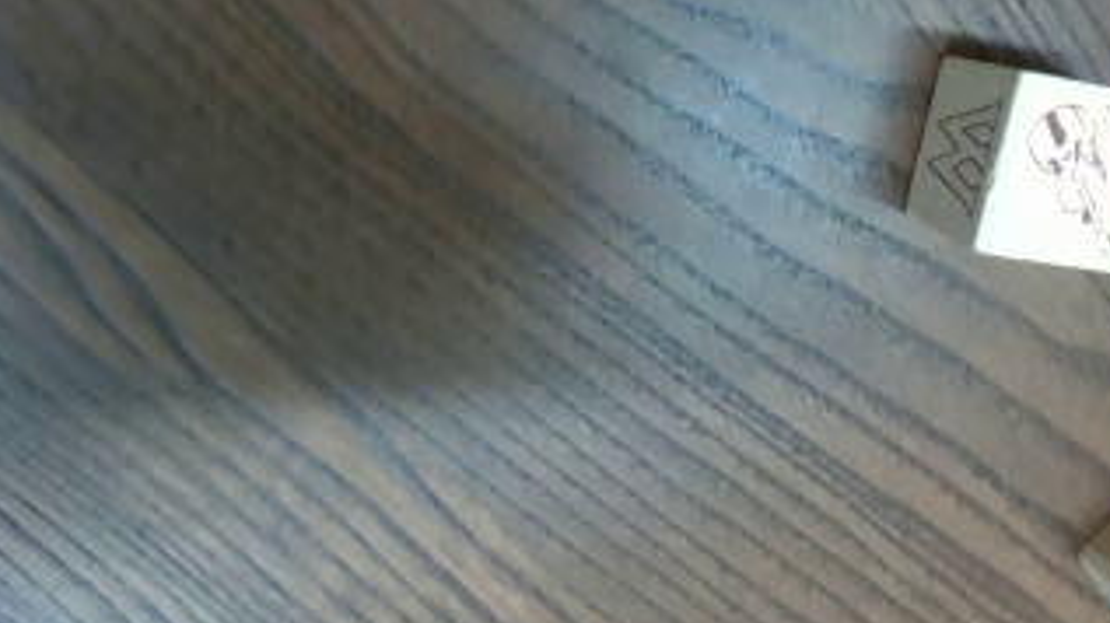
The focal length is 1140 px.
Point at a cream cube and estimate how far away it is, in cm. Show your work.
Position in the image: (1034, 162)
Edges: (1017, 256), (1054, 78)
Size in pixels = sqrt((1054 - 1017)^2 + (256 - 78)^2) = 182 px
True size: about 3.0 cm
Distance from the camera = focal length * true size / size in pixels = 1140 * 3.0 / 182 = 18.8 cm
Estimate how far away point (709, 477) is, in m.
0.228
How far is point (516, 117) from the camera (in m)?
0.197
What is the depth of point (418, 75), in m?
0.191
